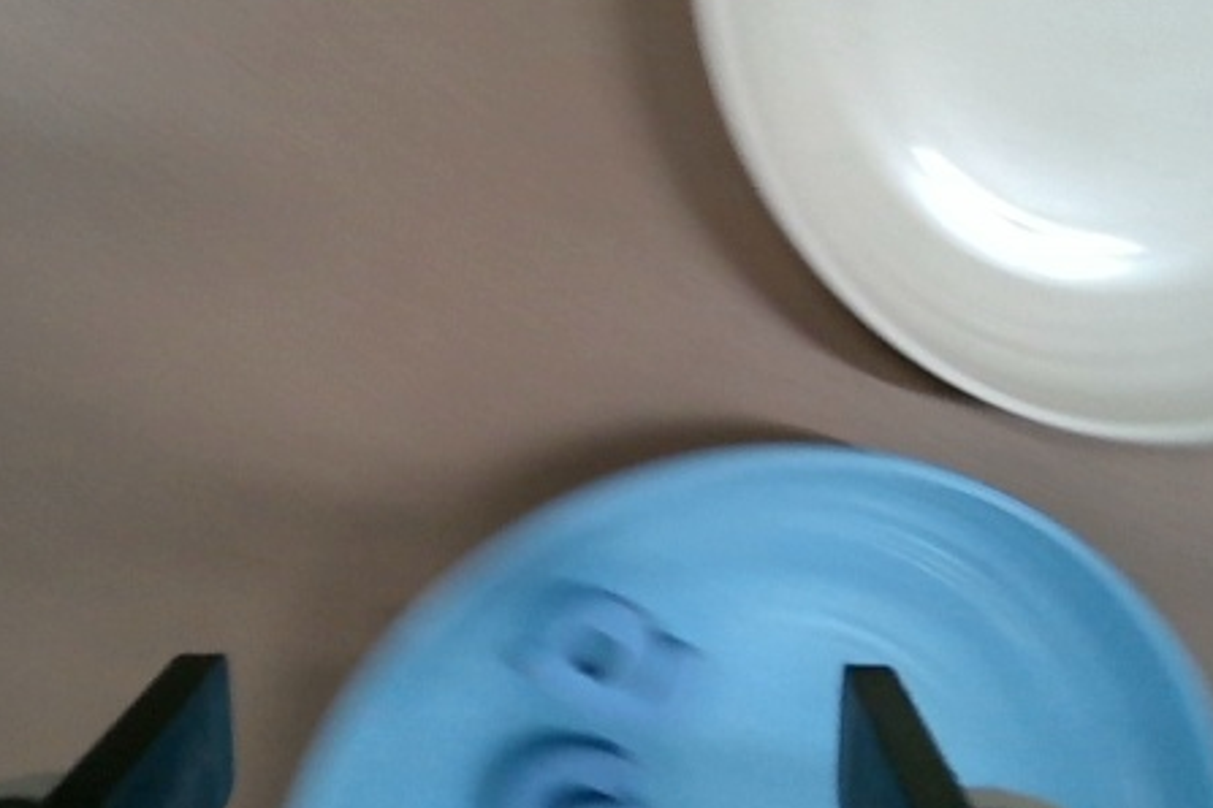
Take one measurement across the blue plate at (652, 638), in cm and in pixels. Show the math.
Real span: about 17.9 cm
Opposite edges: (340, 700), (1211, 700)
Apparent span = 1211 - 340 = 871 px
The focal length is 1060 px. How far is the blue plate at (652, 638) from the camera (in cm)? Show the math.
Depth = focal length * real span / apparent span = 1060 * 17.9 / 871 = 21.8 cm
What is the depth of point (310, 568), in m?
0.216
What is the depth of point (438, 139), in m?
0.215
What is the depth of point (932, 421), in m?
0.234
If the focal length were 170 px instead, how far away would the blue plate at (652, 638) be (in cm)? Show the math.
Depth = focal length * real span / apparent span = 170 * 17.9 / 871 = 3.5 cm
